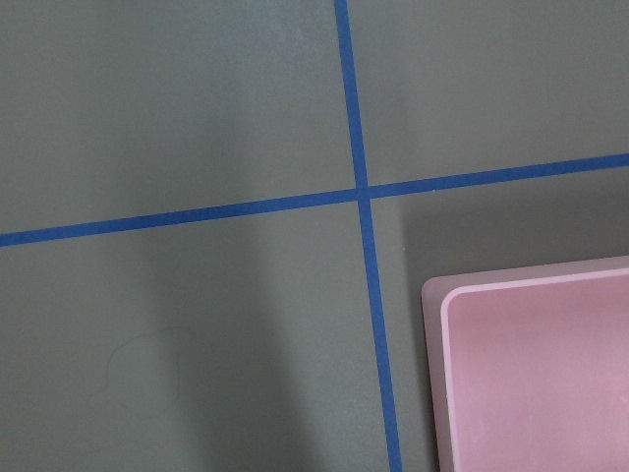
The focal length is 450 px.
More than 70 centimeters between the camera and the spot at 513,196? No
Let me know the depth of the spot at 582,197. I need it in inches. About 14.2 inches from the camera.
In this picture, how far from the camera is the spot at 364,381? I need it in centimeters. Around 37.2 centimeters.
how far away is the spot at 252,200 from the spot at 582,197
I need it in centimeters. Somewhere around 26.4 centimeters.
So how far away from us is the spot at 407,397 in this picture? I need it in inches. The camera is 14.6 inches from the spot at 407,397.
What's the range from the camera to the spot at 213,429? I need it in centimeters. It's about 37.7 centimeters away.
